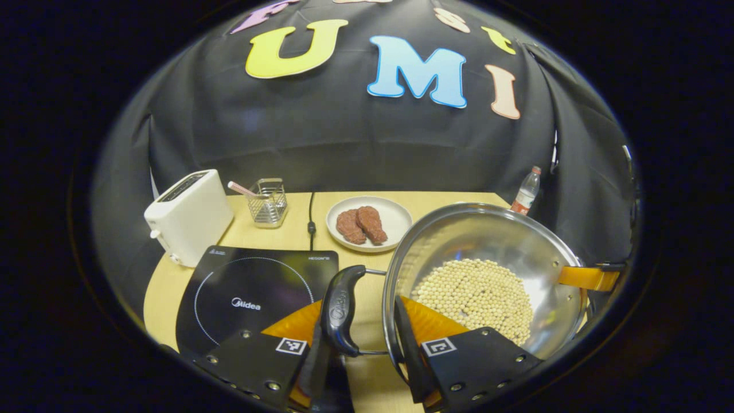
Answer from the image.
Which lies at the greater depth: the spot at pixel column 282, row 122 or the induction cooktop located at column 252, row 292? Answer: spot at pixel column 282, row 122
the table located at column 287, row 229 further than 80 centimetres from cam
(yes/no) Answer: No.
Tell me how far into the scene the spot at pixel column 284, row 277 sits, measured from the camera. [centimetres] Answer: 25.7
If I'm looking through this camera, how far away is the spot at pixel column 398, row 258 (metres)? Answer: 0.142
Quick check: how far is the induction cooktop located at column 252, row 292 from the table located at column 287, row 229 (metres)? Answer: 0.245
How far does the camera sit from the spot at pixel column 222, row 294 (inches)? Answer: 7.8
